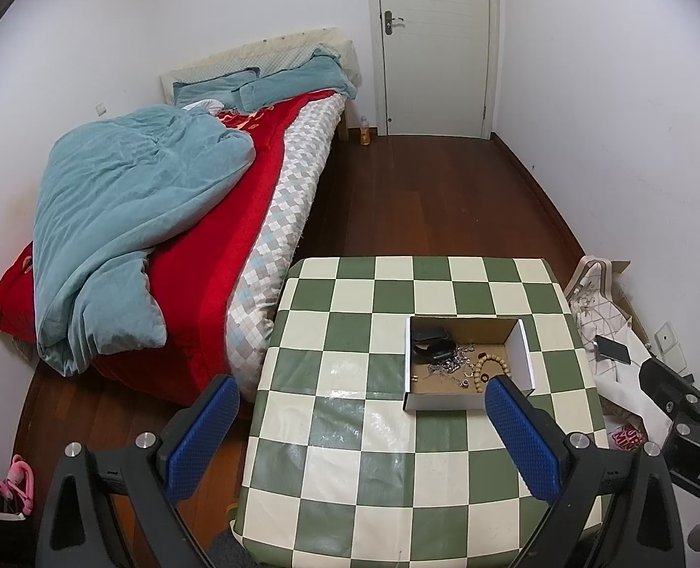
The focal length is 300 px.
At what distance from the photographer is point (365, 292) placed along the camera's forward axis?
0.550m

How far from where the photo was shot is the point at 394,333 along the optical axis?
19.07 inches

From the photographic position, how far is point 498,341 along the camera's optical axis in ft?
1.445

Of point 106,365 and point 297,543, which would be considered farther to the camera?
point 106,365

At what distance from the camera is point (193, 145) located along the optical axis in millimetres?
748

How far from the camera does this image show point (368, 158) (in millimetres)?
1897

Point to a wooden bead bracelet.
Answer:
(488, 366)

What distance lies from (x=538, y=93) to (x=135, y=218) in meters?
1.906

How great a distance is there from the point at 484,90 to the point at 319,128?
58.54 inches

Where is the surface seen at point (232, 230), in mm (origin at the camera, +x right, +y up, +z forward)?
(-270, 122, 646)

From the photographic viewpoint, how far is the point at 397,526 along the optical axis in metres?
0.284

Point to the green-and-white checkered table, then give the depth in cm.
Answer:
(358, 446), 36.6 cm

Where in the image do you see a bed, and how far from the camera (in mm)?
[201, 231], 645 mm

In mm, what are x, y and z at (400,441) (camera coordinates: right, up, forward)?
(67, -214, 366)

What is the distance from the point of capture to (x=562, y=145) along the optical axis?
1101 mm

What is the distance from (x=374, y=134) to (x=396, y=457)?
7.492ft

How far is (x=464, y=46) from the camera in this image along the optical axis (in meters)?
1.509

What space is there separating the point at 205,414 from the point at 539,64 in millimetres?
1936

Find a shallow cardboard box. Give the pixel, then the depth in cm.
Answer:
[422, 400], 35.7 cm

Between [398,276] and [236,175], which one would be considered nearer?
[398,276]

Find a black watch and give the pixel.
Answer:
(432, 339)

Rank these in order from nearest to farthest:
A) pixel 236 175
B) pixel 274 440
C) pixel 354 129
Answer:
pixel 274 440, pixel 236 175, pixel 354 129
